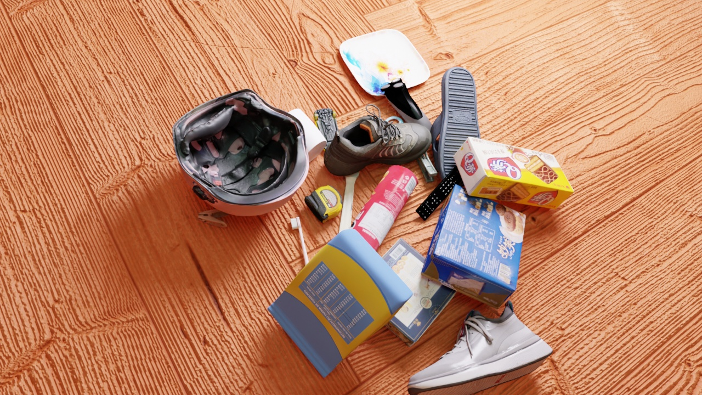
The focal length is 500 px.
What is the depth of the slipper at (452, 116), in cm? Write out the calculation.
Edge pixels: (445, 71), (454, 166)
Actual span across the view ~ 20.9 cm
Span in pixels = sqrt((454 - 445)**2 + (166 - 71)**2) = 95 px
Depth = focal length * actual span / span in pixels = 500 * 20.9 / 95 = 110.0 cm
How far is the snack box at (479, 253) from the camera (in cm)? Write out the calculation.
Edge pixels: (434, 231), (518, 269)
Actual span across the view ~ 17.6 cm
Span in pixels = sqrt((518 - 434)**2 + (269 - 231)**2) = 92 px
Depth = focal length * actual span / span in pixels = 500 * 17.6 / 92 = 95.7 cm
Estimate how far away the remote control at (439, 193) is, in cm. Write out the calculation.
Edge pixels: (459, 174), (420, 217)
Actual span across the view ~ 11.9 cm
Span in pixels = sqrt((459 - 420)**2 + (217 - 174)**2) = 58 px
Depth = focal length * actual span / span in pixels = 500 * 11.9 / 58 = 102.6 cm
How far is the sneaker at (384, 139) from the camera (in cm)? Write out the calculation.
Edge pixels: (323, 158), (431, 136)
Actual span across the view ~ 22.3 cm
Span in pixels = sqrt((431 - 323)**2 + (158 - 136)**2) = 110 px
Depth = focal length * actual span / span in pixels = 500 * 22.3 / 110 = 101.4 cm
